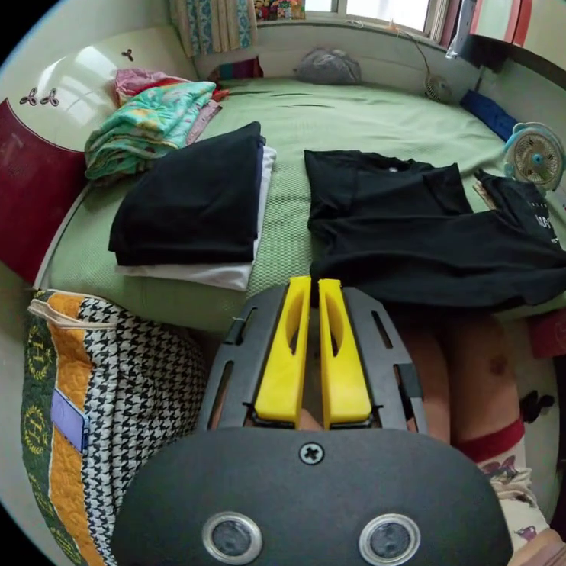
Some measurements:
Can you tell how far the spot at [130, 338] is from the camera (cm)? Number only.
46.4
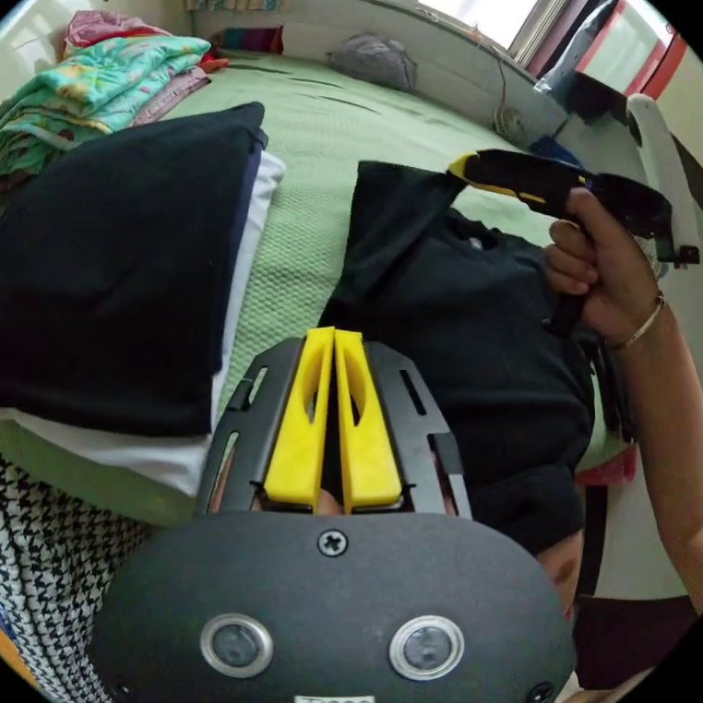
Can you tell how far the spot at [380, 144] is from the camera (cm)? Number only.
49.7
